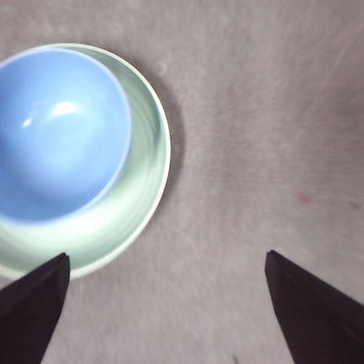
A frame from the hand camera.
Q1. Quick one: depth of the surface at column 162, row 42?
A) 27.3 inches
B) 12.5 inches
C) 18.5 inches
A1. B

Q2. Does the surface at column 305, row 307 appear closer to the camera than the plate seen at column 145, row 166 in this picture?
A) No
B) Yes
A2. B

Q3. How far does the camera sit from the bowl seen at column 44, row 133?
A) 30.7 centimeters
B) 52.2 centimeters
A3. A

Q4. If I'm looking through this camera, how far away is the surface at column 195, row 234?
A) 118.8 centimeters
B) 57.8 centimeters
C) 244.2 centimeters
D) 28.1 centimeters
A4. D

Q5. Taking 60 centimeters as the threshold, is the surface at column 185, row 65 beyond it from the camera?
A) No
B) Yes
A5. A

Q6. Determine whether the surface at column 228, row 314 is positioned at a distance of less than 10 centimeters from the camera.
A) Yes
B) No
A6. B

